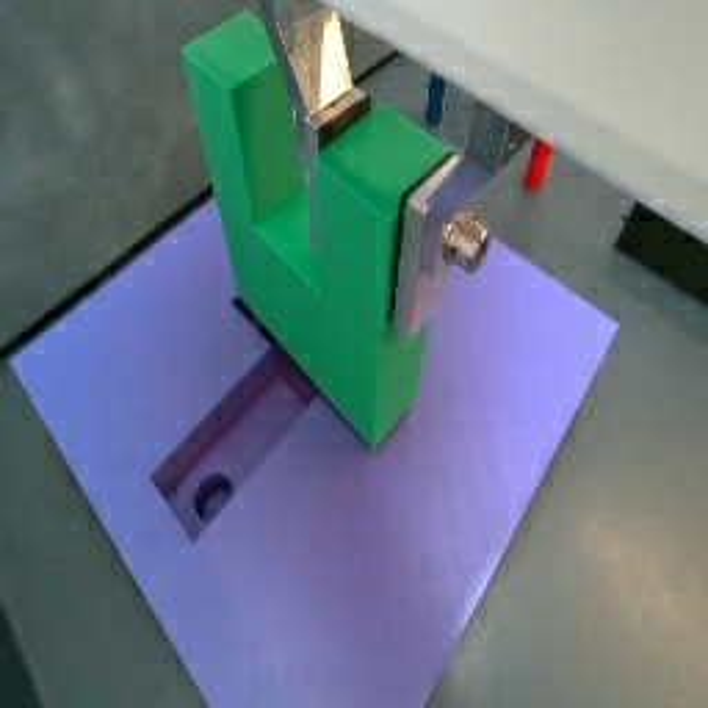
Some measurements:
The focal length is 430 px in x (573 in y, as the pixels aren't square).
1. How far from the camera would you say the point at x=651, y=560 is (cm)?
22.7 cm, roughly.
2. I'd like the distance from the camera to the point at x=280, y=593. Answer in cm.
Somewhere near 17.2 cm.
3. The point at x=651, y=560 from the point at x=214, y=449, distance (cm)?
Close to 23.4 cm.
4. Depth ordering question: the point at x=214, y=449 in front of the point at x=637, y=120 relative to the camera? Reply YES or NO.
NO.
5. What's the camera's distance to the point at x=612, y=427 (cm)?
Around 26.4 cm.
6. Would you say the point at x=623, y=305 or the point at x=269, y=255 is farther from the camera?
The point at x=623, y=305 is deeper.
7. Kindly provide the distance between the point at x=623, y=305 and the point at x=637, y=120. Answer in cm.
About 29.6 cm.
